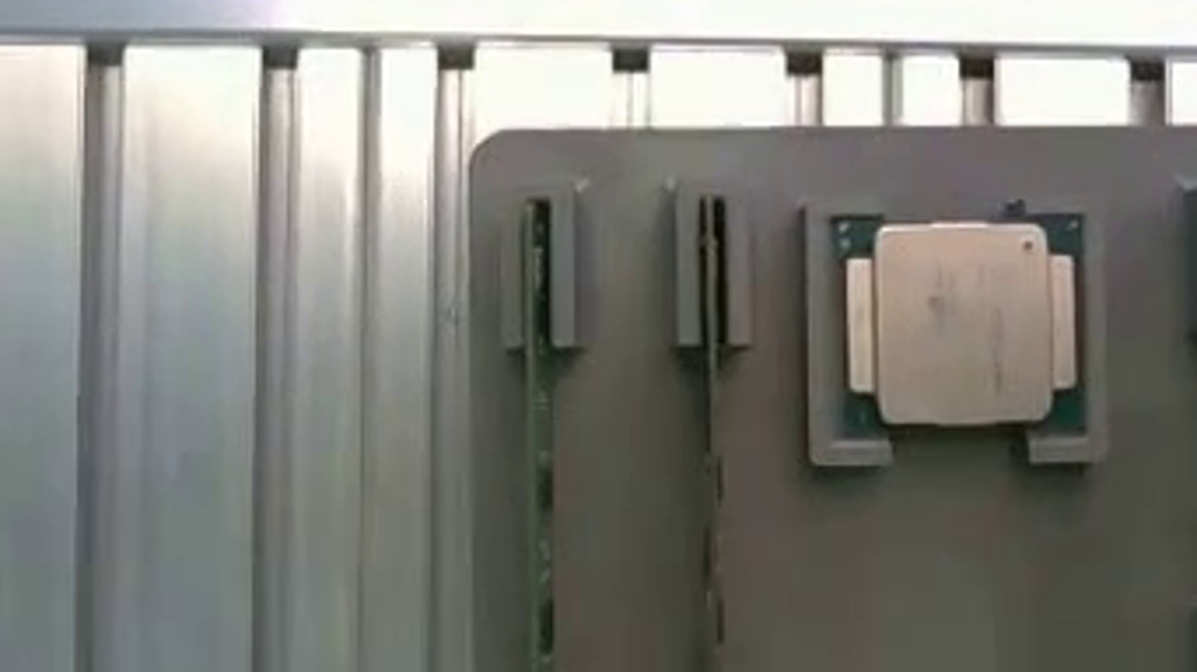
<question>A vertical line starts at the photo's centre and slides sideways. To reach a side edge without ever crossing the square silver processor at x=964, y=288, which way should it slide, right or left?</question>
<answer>Left.</answer>
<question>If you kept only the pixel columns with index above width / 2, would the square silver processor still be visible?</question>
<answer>Yes.</answer>
